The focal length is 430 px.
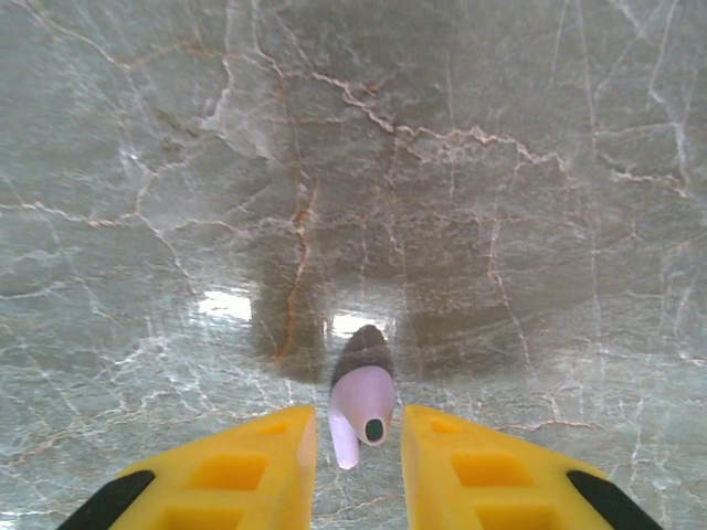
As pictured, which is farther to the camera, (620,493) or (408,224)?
(408,224)

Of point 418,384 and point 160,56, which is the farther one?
point 418,384

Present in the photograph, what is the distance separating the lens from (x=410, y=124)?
0.08 meters

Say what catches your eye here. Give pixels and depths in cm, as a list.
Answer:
- table (442, 166): 8.1 cm
- lilac earbud (362, 406): 9.1 cm

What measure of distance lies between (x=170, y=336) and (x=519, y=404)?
3.32 inches

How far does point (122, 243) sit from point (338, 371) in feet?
0.18

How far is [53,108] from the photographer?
0.08 m

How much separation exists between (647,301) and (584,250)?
0.067ft

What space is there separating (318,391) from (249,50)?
2.93 inches

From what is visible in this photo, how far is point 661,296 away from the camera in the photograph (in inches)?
3.62

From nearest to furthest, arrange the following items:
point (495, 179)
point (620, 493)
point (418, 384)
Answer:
1. point (620, 493)
2. point (495, 179)
3. point (418, 384)

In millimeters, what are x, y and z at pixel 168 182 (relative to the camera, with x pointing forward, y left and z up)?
(82, 36, 15)

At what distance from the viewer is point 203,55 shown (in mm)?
73

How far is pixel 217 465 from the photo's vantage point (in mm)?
70

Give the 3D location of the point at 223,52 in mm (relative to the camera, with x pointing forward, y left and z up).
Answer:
(73, 23, 35)

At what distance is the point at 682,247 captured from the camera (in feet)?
0.29

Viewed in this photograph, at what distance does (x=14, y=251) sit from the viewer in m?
0.09

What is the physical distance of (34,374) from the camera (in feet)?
0.34
